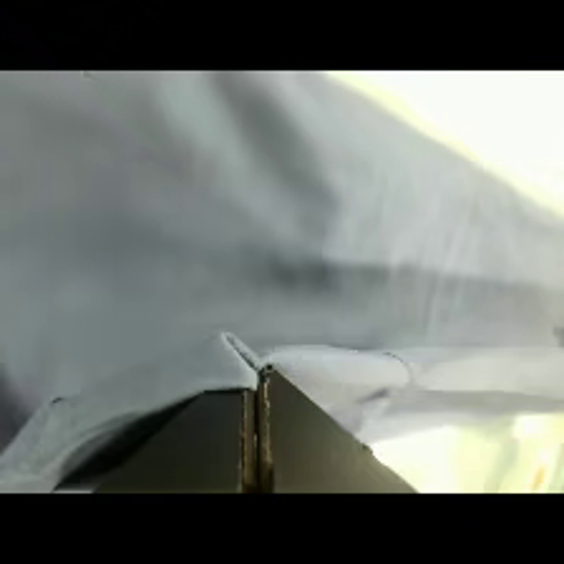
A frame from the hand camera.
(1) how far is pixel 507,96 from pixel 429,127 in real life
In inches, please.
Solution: 3.8 in
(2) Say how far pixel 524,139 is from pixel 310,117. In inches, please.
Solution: 9.2 in
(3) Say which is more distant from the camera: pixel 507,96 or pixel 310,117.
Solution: pixel 507,96
